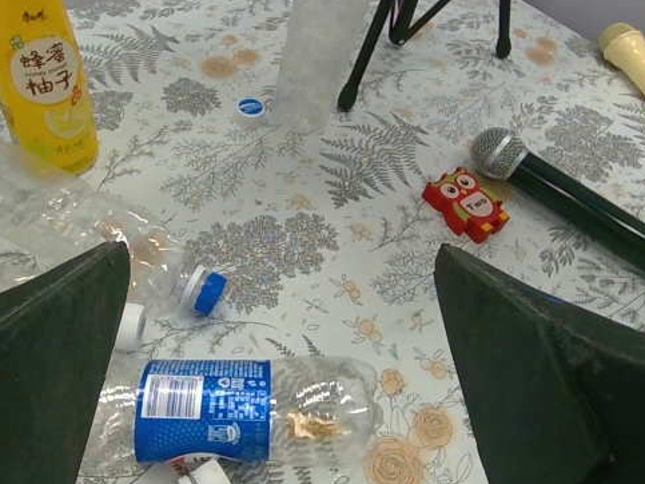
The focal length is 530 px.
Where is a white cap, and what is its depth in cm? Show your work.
Pixel: (132, 321)
Opposite edges: (126, 351), (136, 304)
Apparent size = sqrt((136 - 126)**2 + (351 - 304)**2) = 48 px
Actual size ~ 3.0 cm
Depth = focal length * actual size / apparent size = 530 * 3.0 / 48 = 33.1 cm
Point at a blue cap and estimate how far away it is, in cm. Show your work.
Pixel: (212, 289)
Opposite edges: (200, 311), (221, 274)
Apparent size = sqrt((221 - 200)**2 + (311 - 274)**2) = 43 px
Actual size ~ 3.0 cm
Depth = focal length * actual size / apparent size = 530 * 3.0 / 43 = 37.0 cm
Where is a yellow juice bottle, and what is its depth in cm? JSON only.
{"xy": [38, 74], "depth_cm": 37.2}
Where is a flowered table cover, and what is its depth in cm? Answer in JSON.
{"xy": [319, 227], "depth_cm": 45.8}
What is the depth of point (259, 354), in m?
0.376
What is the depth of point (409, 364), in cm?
38.6
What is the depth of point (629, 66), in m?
0.671
